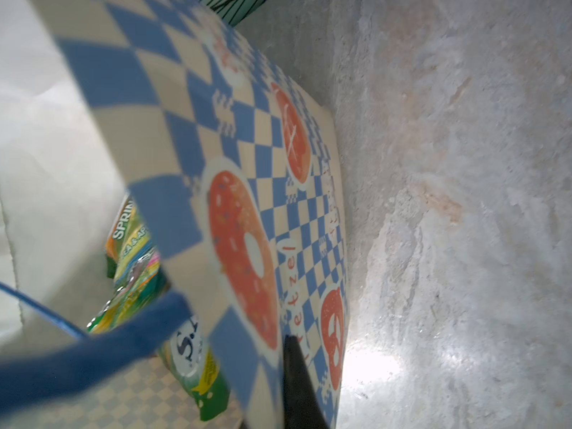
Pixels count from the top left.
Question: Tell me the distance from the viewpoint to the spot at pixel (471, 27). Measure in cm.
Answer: Approximately 24.3 centimeters.

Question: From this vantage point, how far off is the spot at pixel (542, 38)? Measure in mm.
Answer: Approximately 226 millimeters.

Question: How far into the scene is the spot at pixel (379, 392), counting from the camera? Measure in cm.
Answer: Approximately 30.3 centimeters.

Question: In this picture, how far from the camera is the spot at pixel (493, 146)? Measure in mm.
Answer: Approximately 245 millimeters.

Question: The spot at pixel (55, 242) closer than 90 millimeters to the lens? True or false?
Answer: False.

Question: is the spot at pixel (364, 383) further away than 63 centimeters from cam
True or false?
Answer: False.

